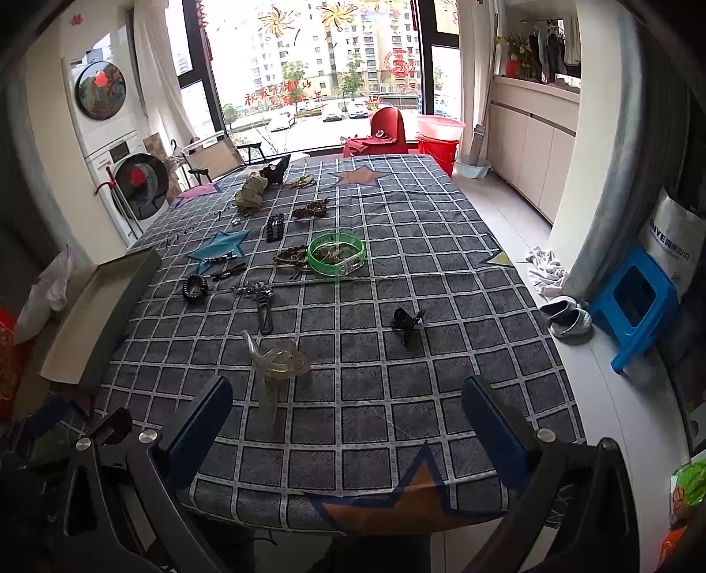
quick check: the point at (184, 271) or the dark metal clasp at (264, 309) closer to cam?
The dark metal clasp at (264, 309).
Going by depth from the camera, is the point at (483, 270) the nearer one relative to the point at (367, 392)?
No.
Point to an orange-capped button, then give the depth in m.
Not in view.
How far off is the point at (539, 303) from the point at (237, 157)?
2.071 m.
